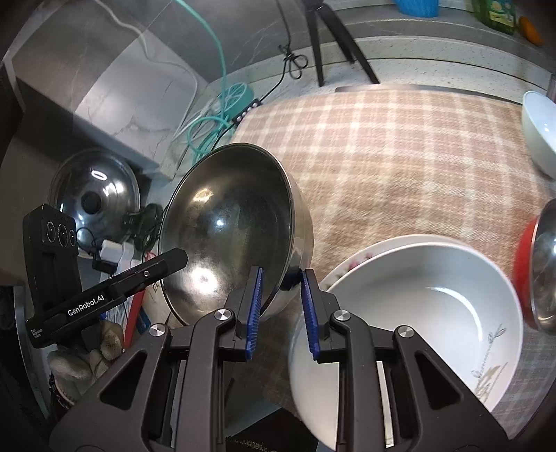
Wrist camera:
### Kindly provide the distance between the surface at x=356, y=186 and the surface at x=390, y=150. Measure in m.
0.059 meters

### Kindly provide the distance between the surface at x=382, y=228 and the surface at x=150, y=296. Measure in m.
0.373 meters

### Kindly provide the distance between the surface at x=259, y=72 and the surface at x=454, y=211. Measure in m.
0.493 meters

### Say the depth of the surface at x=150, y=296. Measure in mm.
316 millimeters

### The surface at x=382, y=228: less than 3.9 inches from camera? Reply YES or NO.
NO

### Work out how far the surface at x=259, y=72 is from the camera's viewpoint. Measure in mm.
429 millimeters

